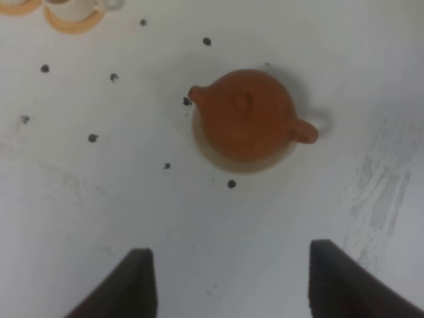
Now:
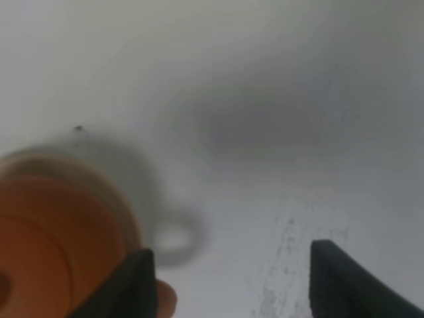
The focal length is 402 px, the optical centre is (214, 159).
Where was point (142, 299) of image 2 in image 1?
on the gripper
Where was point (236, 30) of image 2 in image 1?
[359, 15]
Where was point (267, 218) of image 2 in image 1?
[370, 117]
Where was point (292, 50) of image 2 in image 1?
[392, 26]
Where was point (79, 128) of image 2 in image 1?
[267, 63]
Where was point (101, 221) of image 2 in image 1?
[284, 93]
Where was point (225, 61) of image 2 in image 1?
[351, 31]
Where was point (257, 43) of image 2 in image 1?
[371, 22]
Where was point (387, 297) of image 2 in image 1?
on the gripper
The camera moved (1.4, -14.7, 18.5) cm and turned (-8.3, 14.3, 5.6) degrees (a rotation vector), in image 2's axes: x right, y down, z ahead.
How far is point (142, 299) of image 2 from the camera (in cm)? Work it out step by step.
In image 1: it moves with the camera, so can't triangulate
Depth by eye ≈ 10.1 cm
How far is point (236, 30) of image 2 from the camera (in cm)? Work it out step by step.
In image 1: (359, 15)
Lens distortion: small
Corrected for the turn = (359, 15) rotated by (8.3, -14.3, -5.6) degrees = (241, -54)
Shift in y = -54 − 30 = -84 px
Pixels from centre = -54 − 159 = -213 px
Depth = (focal length × move down − pixels from centre × move ahead) / shift = (402 × (-14.7) − (-213) × 18.5) / (-84) = (-5909.4 − (-3940.5)) / (-84) = -1968.9 / (-84) = 23.4 cm
